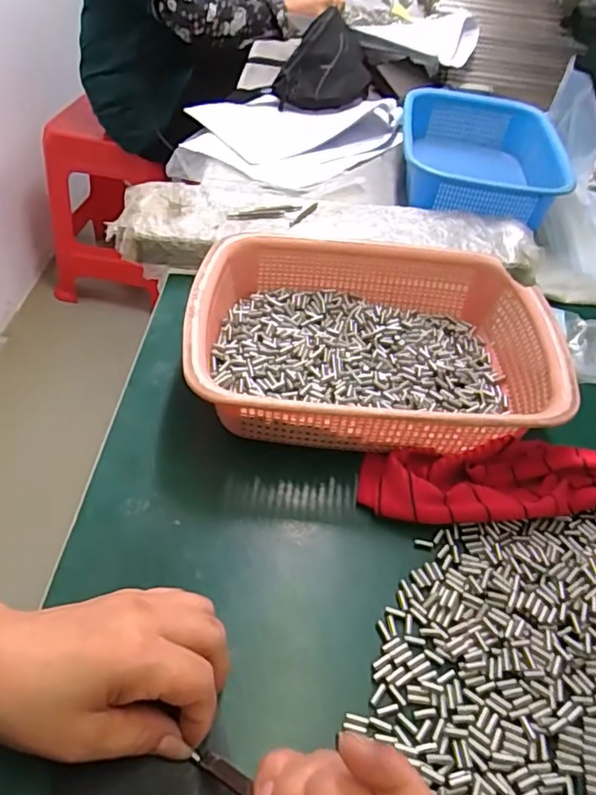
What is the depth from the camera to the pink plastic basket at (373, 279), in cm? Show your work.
Edges: (182, 334), (574, 367)
True size across the line of sight ≈ 33.5 cm
Size in pixels = √((574 - 182)² + (367 - 334)²) = 393 px
Focal length ≈ 560 px
Depth = focal length · true size / size in pixels = 560 · 33.5 / 393 = 47.7 cm
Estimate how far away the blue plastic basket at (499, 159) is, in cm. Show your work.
Edges: (404, 159), (568, 159)
True size across the line of sight ≈ 23.0 cm
Size in pixels = 568 - 404 = 164 px
Depth = focal length · true size / size in pixels = 560 · 23.0 / 164 = 78.5 cm
